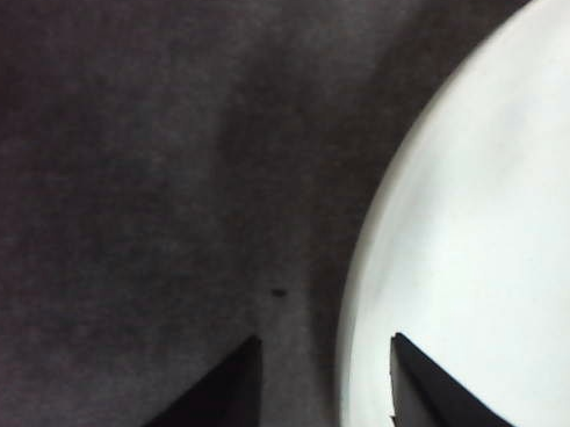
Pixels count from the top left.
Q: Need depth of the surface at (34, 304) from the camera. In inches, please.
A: 4.5 inches
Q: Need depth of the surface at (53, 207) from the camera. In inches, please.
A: 4.5 inches
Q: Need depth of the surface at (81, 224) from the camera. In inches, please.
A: 4.6 inches
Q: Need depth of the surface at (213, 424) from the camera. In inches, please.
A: 3.4 inches
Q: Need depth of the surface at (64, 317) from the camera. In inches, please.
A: 4.6 inches
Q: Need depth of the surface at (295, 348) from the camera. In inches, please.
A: 5.4 inches
